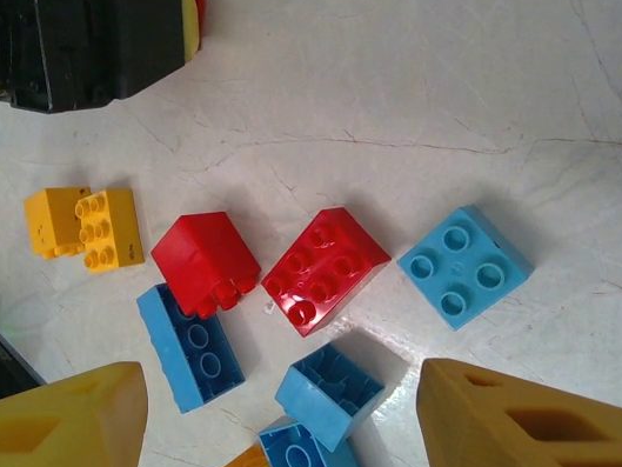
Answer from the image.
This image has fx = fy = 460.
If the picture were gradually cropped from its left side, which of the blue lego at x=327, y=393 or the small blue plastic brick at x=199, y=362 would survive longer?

the blue lego

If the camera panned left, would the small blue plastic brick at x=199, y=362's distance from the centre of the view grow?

no

